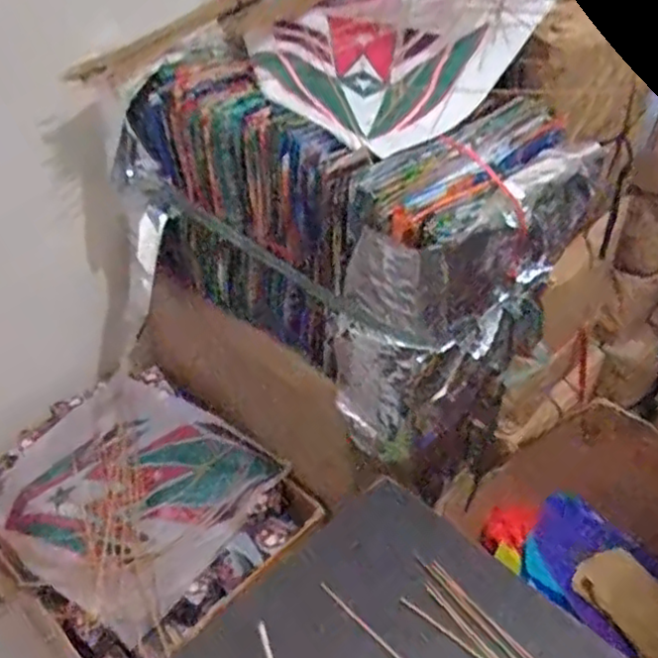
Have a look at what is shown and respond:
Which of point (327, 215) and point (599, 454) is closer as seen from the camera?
point (327, 215)

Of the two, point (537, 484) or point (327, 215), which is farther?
point (537, 484)

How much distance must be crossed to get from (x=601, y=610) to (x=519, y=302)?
0.705 m

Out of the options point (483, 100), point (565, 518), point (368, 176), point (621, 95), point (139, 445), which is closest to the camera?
point (368, 176)

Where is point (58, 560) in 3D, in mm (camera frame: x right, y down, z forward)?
(-441, 378, 1111)

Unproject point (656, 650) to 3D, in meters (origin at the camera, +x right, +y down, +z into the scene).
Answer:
(0.597, 0.586, 1.241)

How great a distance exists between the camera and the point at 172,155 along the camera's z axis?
1047mm

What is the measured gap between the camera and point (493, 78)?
91.5 cm

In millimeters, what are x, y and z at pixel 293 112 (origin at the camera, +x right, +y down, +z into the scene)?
(-44, -269, 845)

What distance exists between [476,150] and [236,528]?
2.351 ft

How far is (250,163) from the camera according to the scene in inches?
37.08

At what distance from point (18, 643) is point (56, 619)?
61 mm

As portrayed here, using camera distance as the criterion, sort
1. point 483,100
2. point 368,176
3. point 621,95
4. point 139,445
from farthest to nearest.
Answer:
point 139,445 → point 621,95 → point 483,100 → point 368,176

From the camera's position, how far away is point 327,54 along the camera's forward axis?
98.0 centimetres

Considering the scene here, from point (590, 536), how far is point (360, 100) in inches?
40.39

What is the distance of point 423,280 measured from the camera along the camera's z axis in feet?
2.660

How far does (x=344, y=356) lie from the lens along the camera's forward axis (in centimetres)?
96.4

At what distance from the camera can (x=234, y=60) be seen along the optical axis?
3.418 ft

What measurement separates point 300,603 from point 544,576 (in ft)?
2.315

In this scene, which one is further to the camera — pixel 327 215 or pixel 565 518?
pixel 565 518

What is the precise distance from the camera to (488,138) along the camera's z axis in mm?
886

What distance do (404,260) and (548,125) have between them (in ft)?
1.051

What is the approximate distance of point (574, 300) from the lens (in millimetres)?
1324
